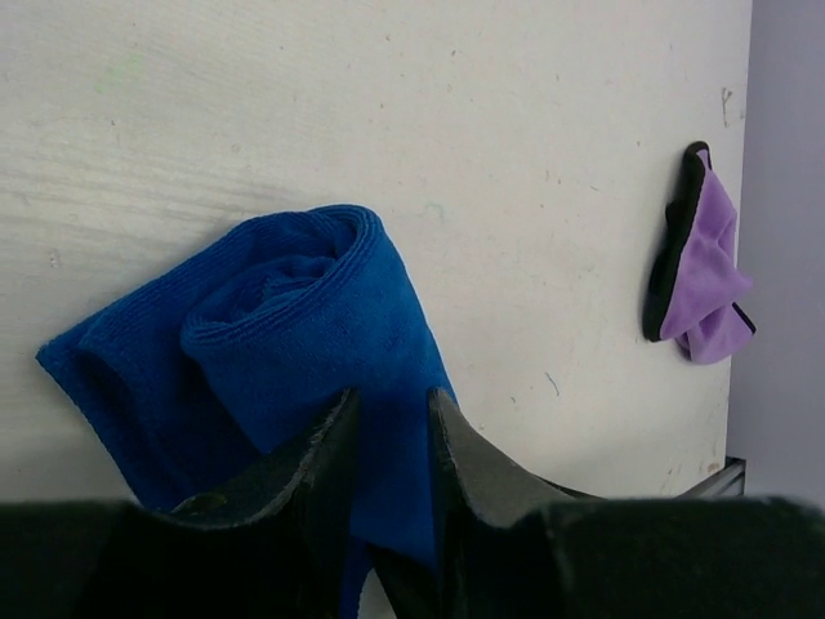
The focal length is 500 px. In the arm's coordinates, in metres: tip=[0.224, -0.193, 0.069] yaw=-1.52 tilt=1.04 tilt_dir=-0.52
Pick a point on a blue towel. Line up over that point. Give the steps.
Blue towel: pixel (204, 368)
Spot straight below the gripper: (393, 396)
Offset right in the image: about -0.044 m
Offset up in the image: about 0.009 m
Image right, in the arm's axes = (cos(yaw), sin(yaw)) = (cos(-1.52), sin(-1.52)) = (0.051, -0.999)
Image up, in the arm's axes = (-sin(yaw), cos(yaw)) = (0.999, 0.051)
Move = offset right * image right + offset up * image up = -0.044 * (0.051, -0.999) + 0.009 * (0.999, 0.051) = (0.007, 0.044) m
Target = tip + move = (0.224, -0.193) + (0.007, 0.044) = (0.231, -0.149) m
Distance to move = sqrt(0.007^2 + 0.044^2) = 0.045 m
Lined up before moving (within 0.02 m)? 0.045 >= 0.02, so no
